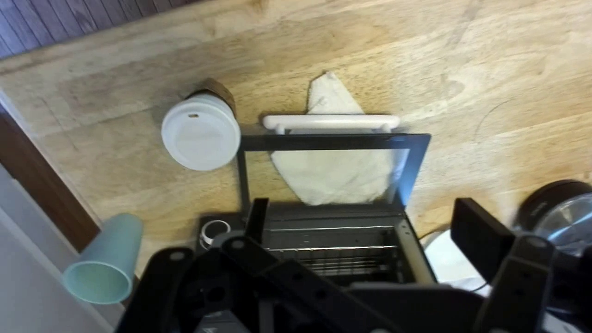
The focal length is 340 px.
nearest to cam (the cloth located at <334, 173>|the point at <482, 242>): the point at <482, 242>
range the cloth located at <334, 173> to the point at <139, 190>: 0.322m
farther object (the point at <153, 173> | the point at <277, 281>): the point at <153, 173>
the point at <506, 126> distance from the point at <277, 281>: 0.602m
the point at <550, 19> depth (from camera): 0.479m
straight-line distance the point at <153, 173> to the point at <125, 258>: 0.134m
